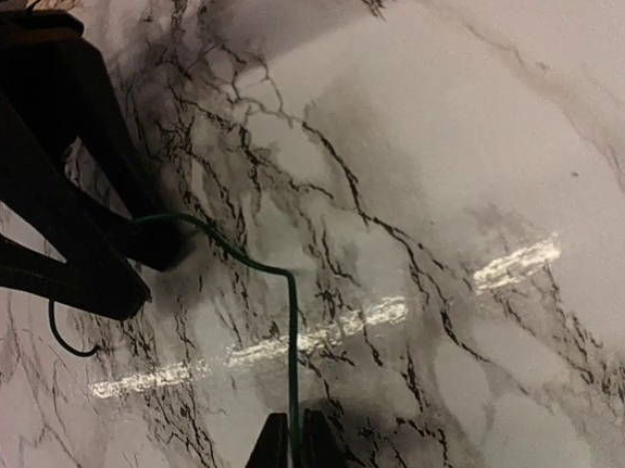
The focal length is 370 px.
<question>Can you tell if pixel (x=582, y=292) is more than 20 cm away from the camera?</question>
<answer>No</answer>
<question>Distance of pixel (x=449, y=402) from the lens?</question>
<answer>8.5 cm</answer>
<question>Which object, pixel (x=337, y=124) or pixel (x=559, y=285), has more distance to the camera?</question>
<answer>Pixel (x=337, y=124)</answer>
